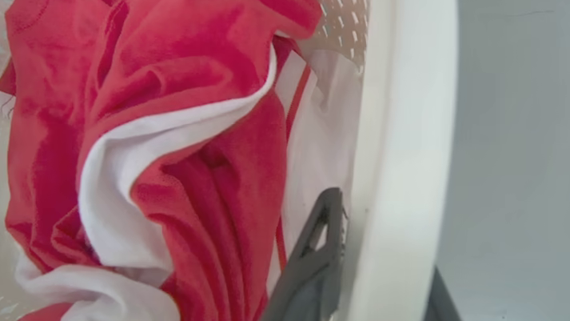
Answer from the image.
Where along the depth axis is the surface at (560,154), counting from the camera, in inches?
6.8 in
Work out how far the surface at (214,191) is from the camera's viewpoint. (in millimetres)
150 mm
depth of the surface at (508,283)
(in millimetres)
175 mm
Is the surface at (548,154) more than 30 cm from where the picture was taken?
no
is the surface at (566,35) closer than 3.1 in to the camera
no
